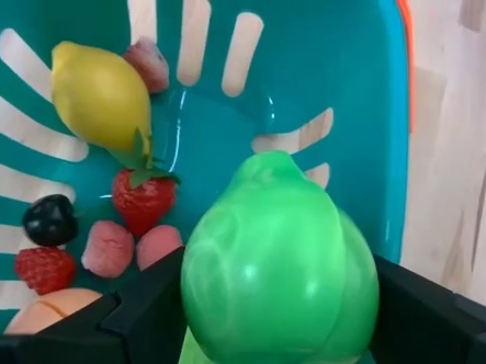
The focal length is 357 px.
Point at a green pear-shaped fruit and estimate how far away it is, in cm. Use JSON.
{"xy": [274, 275], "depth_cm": 7.3}
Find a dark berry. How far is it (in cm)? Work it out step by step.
Pixel: (51, 220)
Edge pixels: (42, 198), (57, 245)
Size in the image = sqrt((57 - 42)^2 + (245 - 198)^2) = 49 px
Real size ≈ 2.4 cm
Distance from the camera = focal length * real size / size in the image = 357 * 2.4 / 49 = 17.5 cm
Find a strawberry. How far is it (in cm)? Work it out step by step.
Pixel: (143, 202)
Edge pixels: (114, 204), (157, 169)
Size in the image = sqrt((157 - 114)^2 + (204 - 169)^2) = 55 px
Real size ≈ 2.7 cm
Distance from the camera = focal length * real size / size in the image = 357 * 2.7 / 55 = 17.5 cm
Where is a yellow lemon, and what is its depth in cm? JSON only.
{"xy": [99, 92], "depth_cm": 15.4}
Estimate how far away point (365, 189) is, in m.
0.128
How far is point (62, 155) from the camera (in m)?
0.190
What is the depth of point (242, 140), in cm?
21.3
